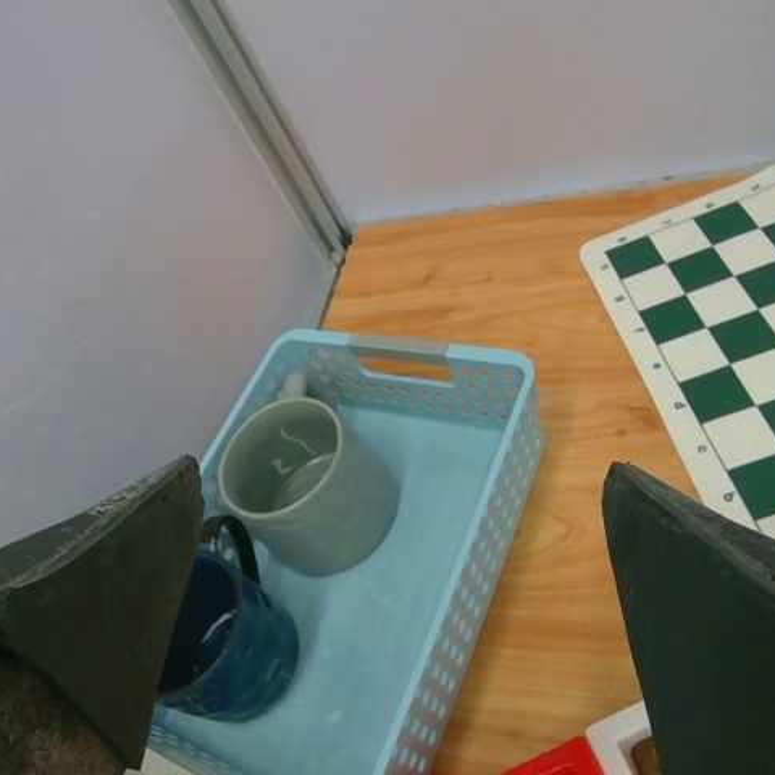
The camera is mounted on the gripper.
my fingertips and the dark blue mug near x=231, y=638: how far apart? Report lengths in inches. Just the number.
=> 11.2
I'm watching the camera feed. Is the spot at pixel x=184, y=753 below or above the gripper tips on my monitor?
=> below
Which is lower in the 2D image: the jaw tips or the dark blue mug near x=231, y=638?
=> the dark blue mug near x=231, y=638
